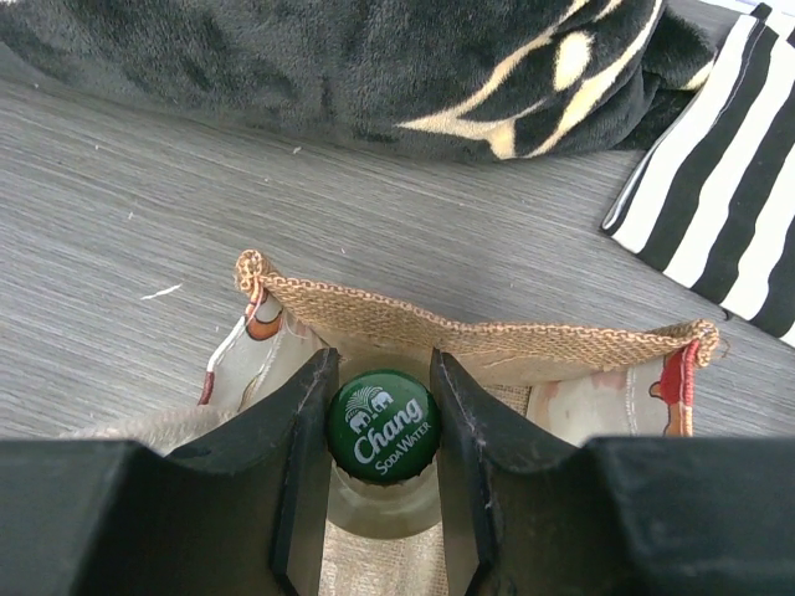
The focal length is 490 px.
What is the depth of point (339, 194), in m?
0.31
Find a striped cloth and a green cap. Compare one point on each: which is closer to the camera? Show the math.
Striped cloth: pixel (704, 210), depth ≈ 29.4 cm
Green cap: pixel (385, 428), depth ≈ 11.0 cm
Compare the depths: 11.0 < 29.4
Closer: green cap
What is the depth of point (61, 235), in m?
0.30
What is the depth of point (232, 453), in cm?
7.3
